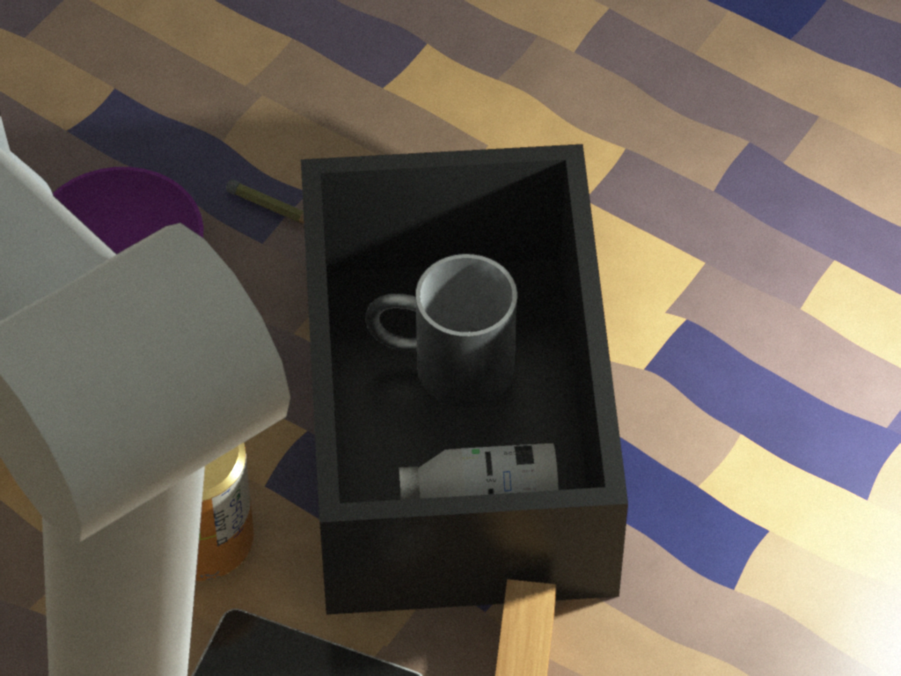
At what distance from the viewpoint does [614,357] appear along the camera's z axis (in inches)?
80.88

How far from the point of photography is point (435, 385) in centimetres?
201.7

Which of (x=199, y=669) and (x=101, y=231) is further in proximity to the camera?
(x=101, y=231)

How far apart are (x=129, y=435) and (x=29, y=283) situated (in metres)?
0.10

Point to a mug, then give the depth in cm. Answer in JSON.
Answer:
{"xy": [462, 308], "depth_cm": 204.2}

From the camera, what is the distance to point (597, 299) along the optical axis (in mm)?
1936

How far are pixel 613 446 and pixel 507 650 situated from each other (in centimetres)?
15.2

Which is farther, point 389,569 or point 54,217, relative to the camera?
point 389,569

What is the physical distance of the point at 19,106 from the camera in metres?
2.19

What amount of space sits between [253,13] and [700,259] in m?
0.42

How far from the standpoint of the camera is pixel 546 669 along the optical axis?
73.99 inches

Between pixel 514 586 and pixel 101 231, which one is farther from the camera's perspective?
pixel 101 231

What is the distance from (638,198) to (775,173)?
107 mm

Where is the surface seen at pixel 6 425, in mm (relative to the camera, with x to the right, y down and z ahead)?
(-190, 38, 1220)

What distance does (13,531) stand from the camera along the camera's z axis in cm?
197.0

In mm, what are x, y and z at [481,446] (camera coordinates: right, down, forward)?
(22, 77, 2007)

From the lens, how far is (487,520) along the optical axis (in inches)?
72.71

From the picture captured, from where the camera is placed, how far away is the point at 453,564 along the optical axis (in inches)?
74.39

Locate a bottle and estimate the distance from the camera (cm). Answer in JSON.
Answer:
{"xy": [482, 472], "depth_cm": 193.5}
